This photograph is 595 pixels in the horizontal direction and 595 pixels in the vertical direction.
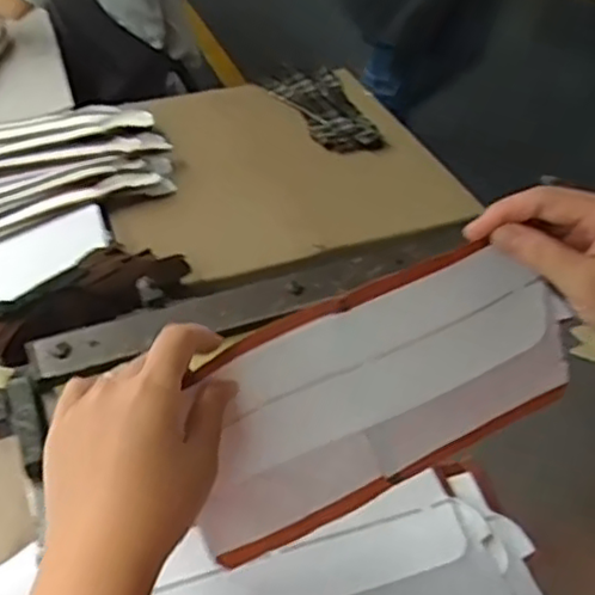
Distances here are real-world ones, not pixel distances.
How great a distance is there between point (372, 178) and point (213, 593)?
674 millimetres

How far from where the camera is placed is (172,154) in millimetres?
1056

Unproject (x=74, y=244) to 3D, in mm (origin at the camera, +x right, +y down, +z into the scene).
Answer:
(-263, -63, 893)

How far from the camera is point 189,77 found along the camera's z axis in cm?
161.8

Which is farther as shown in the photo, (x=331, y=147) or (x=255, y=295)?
(x=331, y=147)

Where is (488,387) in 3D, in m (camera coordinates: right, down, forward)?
(0.107, 0.051, 0.429)

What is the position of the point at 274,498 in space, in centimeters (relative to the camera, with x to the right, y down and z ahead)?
(-1.3, 10.9, 41.1)

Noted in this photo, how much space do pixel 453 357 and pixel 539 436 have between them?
16.4 cm

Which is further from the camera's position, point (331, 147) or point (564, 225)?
point (331, 147)

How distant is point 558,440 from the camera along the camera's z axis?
53.4 cm

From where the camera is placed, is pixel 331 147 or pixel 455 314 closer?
pixel 455 314

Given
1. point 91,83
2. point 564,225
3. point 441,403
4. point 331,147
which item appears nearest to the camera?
point 564,225

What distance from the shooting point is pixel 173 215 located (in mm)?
977

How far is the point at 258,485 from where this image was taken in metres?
0.407

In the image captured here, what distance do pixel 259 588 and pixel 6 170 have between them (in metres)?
0.782

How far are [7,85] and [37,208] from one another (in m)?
0.373

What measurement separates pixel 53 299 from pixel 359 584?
43.2 centimetres

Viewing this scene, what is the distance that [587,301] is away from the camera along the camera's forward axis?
14.54 inches

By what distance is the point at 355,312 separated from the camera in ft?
1.266

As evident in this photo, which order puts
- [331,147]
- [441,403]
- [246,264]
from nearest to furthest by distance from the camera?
[441,403]
[246,264]
[331,147]

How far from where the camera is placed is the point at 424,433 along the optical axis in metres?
0.429

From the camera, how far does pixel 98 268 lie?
2.522 ft

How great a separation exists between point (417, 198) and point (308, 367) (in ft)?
1.886
